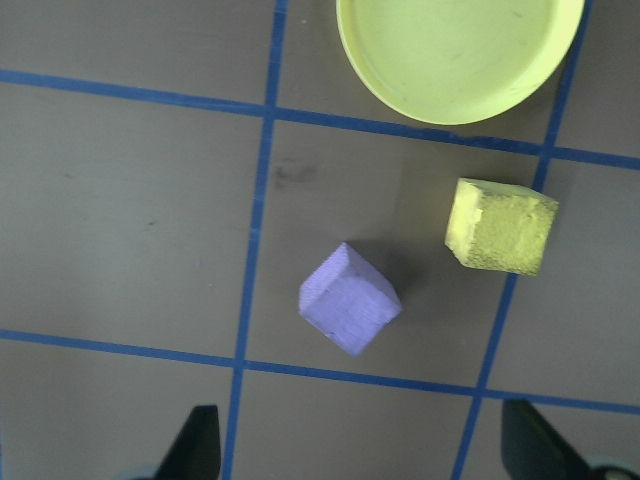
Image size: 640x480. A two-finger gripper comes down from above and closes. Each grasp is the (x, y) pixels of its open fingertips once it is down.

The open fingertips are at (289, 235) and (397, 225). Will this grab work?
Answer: No

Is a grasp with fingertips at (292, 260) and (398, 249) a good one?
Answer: No

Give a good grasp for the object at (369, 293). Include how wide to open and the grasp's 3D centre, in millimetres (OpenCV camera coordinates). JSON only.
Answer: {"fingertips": [[297, 303], [401, 294]], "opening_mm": 90, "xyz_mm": [22, 52, 400]}

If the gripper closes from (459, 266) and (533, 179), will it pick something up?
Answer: Yes

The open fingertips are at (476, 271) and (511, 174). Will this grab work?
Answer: Yes

